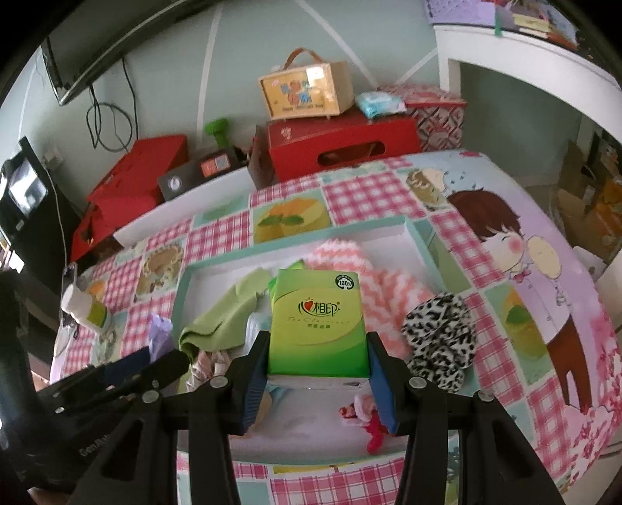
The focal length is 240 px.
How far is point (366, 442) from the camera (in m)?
0.160
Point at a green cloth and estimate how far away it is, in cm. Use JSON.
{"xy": [219, 328], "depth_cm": 23.8}
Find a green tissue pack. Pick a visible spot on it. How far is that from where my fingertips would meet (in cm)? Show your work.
Where the fingertips would meet: pixel (317, 339), depth ≈ 12.9 cm
Green tissue pack: pixel (318, 342), depth ≈ 10.5 cm
Ahead = object depth - fingertip depth = 10.5 - 12.9 = -2.4 cm
Right of the fingertips ≈ 0.0 cm
Down from the fingertips ≈ -0.6 cm
Total distance = √(ahead² + right² + down²) = √((-2.4)² + 0.0² + (-0.6)²) = 2.5 cm
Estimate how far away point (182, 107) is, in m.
0.504
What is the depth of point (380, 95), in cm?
43.9
